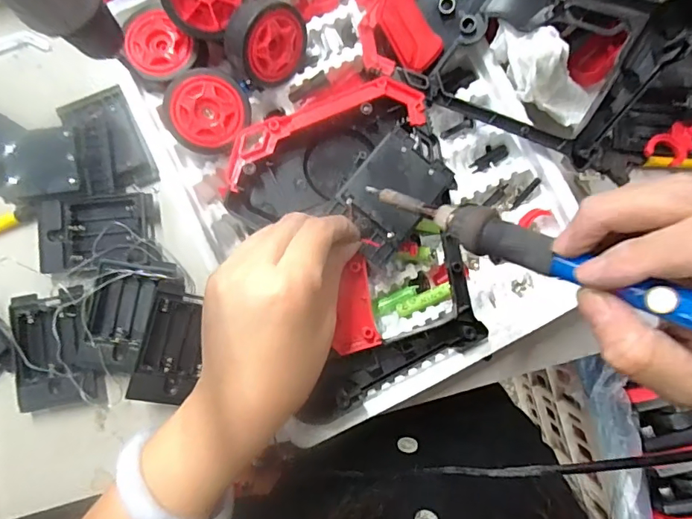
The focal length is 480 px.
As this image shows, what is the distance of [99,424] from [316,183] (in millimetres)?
240

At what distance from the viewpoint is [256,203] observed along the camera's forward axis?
1.064 ft

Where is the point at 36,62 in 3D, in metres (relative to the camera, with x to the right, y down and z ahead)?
(-0.247, -0.159, 0.392)

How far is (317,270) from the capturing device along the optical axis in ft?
0.788

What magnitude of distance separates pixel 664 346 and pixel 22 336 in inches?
15.91

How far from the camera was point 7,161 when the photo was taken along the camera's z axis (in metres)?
0.372

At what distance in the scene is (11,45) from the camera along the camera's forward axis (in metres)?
0.390

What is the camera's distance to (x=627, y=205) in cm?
16.5

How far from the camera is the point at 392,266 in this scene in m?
0.358

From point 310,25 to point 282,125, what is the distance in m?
0.101

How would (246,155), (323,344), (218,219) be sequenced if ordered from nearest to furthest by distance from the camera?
(323,344) < (246,155) < (218,219)

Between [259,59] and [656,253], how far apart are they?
0.878 feet

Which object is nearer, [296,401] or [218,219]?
[296,401]

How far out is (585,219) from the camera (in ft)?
0.574

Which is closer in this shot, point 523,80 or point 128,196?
point 523,80

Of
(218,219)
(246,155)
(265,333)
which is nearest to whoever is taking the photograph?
(265,333)

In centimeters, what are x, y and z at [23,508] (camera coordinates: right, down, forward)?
(-23.3, 18.0, 36.8)

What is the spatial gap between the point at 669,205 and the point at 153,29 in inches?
13.27

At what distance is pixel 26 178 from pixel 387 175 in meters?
0.274

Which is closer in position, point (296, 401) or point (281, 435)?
point (296, 401)

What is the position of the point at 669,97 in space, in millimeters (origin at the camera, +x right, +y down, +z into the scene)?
(265, -133, 376)

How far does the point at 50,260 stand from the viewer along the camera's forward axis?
1.211 ft

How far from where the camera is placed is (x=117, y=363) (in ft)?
1.173
